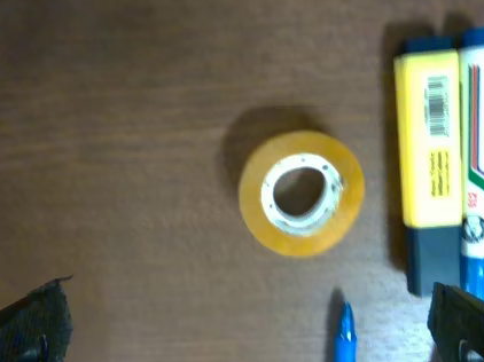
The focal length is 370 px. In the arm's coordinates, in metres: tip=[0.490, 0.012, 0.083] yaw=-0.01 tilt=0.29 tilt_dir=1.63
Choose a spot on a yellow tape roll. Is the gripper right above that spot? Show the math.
Yellow tape roll: pixel (299, 195)
Where the gripper would land: (257, 222)
Error right in the image: about 0.020 m
Error up in the image: about 0.009 m
Image right, in the arm's axes = (cos(yaw), sin(yaw)) = (cos(-0.01), sin(-0.01)) = (1.000, -0.010)
Image up, in the arm's axes = (-sin(yaw), cos(yaw)) = (0.010, 1.000)
Move = error right * image right + error up * image up = 0.020 * (1.000, -0.010) + 0.009 * (0.010, 1.000) = (0.020, 0.009) m
New position = tip + move = (0.490, 0.012) + (0.020, 0.009) = (0.510, 0.021) m
Length of the move = sqrt(0.020^2 + 0.009^2) = 0.022 m
Lined up (within 0.02 m)? 0.022 >= 0.02, so no
